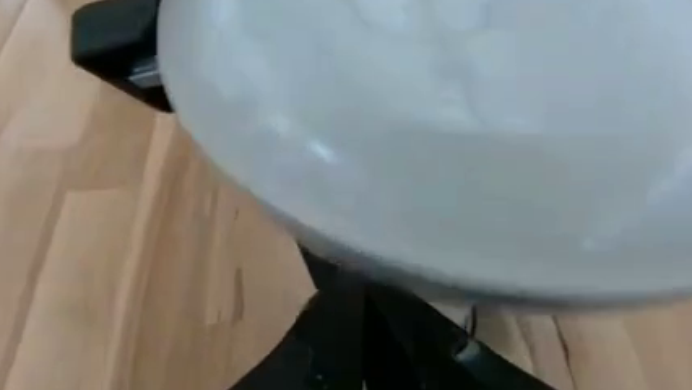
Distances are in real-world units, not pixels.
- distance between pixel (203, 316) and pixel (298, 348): 0.17 m
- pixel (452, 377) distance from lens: 0.06 m
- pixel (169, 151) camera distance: 0.29 m
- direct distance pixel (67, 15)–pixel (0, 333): 0.25 m
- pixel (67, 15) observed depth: 0.38 m
